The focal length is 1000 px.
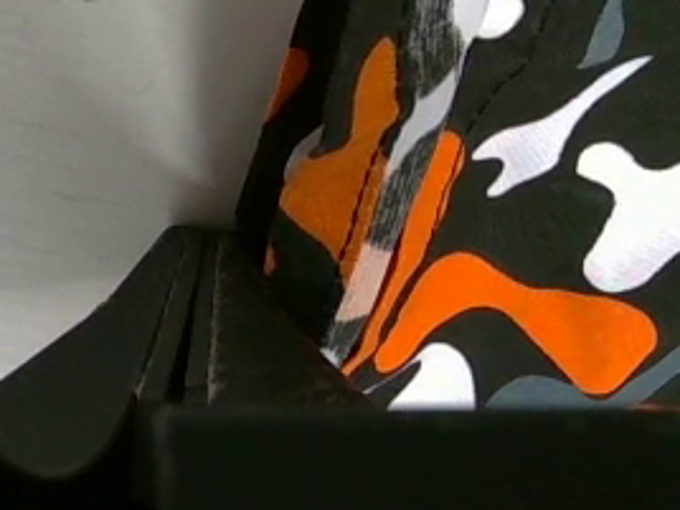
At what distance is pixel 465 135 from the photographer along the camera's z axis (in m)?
0.119

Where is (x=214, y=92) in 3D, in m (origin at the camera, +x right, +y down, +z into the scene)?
(-0.015, -0.020, 0.120)

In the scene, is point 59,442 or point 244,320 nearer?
point 59,442

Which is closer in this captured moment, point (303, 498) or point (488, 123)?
point (303, 498)

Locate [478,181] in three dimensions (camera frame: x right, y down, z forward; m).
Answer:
(0.017, -0.009, 0.125)

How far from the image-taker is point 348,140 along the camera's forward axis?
0.112m

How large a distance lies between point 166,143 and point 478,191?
0.130ft

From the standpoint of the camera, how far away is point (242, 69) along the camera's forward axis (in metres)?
0.117

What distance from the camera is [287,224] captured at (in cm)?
12.1

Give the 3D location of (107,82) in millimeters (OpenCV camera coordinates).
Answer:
(-27, -20, 115)

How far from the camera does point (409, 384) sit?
5.85 inches

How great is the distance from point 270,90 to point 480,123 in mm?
26

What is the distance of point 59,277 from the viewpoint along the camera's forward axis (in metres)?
0.141

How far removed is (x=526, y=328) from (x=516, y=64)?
0.047m

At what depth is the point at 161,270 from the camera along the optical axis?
12.1 cm

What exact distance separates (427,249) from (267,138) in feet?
0.091

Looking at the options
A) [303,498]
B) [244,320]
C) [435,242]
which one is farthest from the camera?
[435,242]

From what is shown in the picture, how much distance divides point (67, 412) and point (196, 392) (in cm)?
1.2

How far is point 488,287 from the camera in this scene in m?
0.139

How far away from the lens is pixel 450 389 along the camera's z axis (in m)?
0.152

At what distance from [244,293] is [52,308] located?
0.147ft

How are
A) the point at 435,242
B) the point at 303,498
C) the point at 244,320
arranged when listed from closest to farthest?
the point at 303,498 → the point at 244,320 → the point at 435,242
